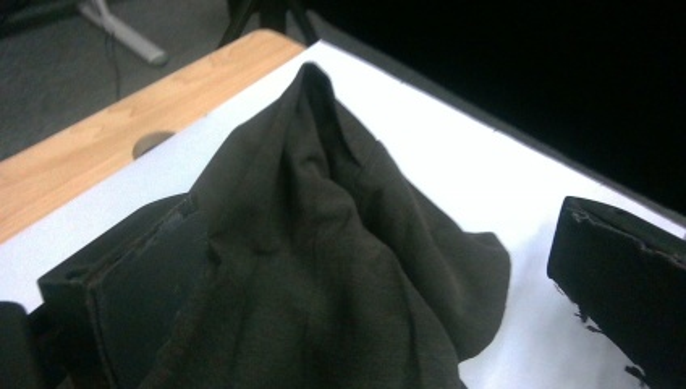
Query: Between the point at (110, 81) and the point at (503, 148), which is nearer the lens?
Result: The point at (503, 148)
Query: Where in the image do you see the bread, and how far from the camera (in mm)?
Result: Not found
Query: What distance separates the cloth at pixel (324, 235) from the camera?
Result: 187mm
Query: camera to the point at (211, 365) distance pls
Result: 155mm
